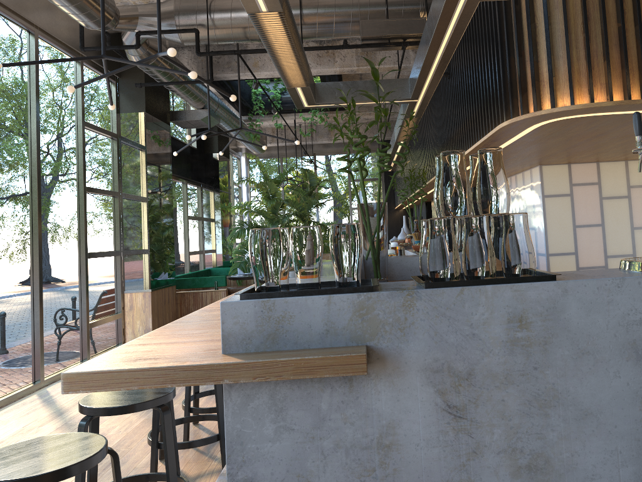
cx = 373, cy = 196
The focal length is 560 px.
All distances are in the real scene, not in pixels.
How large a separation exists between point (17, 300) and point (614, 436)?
5.69 metres

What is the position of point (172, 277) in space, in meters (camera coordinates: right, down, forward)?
(-3.12, 1.25, 8.63)

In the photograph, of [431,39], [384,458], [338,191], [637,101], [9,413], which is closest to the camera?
[384,458]

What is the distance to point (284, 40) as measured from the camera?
266cm

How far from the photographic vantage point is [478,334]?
1.64 metres

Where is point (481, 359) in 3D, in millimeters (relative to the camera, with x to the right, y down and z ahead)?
(317, 477, 1632)

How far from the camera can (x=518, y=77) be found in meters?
3.53

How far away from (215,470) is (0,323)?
315 cm

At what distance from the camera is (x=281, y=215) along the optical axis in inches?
469

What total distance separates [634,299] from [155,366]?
138 cm

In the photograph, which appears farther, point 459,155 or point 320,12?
point 320,12

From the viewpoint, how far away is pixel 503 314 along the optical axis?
164cm

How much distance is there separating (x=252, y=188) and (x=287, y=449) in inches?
586

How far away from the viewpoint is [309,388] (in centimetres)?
162

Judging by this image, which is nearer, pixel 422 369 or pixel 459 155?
pixel 422 369

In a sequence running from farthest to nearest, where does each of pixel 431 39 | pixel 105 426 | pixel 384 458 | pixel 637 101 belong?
pixel 105 426
pixel 637 101
pixel 431 39
pixel 384 458

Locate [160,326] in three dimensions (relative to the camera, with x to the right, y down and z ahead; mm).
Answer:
(-3065, 1862, 8006)

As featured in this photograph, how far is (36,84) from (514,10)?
5.04 m

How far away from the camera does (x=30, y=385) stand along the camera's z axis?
5.54m

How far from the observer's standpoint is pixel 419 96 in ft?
12.8

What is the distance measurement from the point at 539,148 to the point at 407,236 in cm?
273

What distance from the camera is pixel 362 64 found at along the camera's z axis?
28.7 feet
